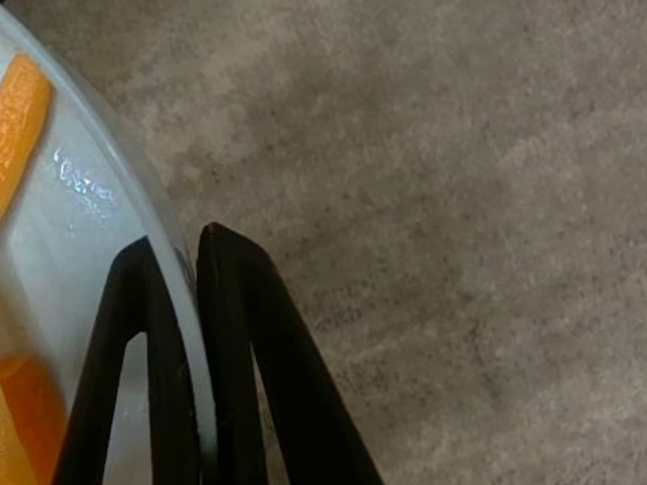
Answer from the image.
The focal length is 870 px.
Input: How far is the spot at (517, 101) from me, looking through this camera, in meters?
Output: 0.726
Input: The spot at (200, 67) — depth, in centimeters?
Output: 71.1
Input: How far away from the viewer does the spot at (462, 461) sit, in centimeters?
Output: 75.6
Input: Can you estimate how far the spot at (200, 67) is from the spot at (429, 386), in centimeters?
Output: 32.4
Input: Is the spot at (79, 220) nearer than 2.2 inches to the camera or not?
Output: no
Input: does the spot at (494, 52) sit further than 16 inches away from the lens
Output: yes
